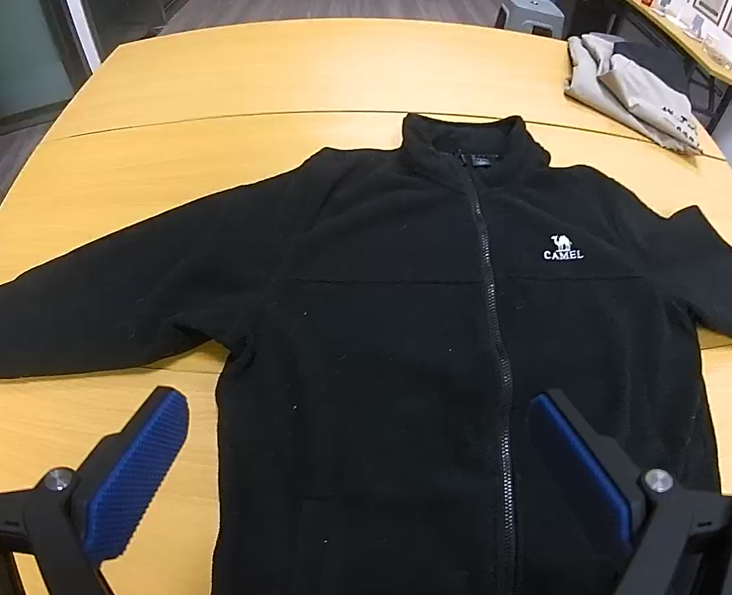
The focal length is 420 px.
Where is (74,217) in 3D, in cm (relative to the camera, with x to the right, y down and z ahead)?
(-40.3, -10.4, 45.5)

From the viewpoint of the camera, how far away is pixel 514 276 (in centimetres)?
41.3

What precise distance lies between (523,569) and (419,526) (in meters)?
0.10

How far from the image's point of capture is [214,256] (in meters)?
0.41

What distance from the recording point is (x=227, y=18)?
2393mm

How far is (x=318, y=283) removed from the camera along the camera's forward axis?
402 mm

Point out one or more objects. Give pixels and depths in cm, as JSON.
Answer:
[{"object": "wooden table", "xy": [273, 75], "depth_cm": 61.9}, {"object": "black fleece jacket", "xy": [408, 324], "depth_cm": 38.4}]

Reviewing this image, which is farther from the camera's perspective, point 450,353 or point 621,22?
point 621,22

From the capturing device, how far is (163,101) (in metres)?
0.59

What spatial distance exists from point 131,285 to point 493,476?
1.297 ft

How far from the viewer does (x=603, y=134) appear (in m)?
0.58

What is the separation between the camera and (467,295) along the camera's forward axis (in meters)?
0.40

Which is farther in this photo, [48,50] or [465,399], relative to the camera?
[48,50]

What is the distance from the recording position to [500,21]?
1.78m

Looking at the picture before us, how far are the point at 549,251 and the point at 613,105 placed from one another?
41.2 cm

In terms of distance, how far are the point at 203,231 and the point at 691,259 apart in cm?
61.3

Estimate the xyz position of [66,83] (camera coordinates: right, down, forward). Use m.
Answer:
(-1.686, -1.166, 1.616)

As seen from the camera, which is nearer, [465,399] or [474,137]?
[465,399]
